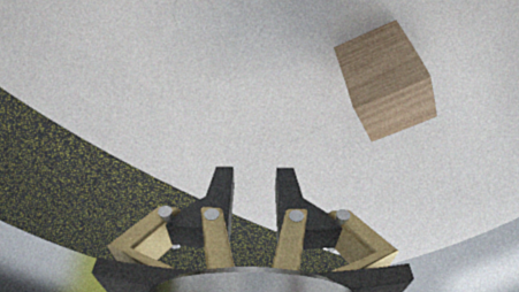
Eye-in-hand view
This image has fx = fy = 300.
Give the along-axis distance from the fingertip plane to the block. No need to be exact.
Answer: 2cm
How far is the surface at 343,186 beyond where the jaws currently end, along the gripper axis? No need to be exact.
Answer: 10cm
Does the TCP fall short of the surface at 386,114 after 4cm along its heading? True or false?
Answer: False
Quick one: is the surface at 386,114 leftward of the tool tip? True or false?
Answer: False
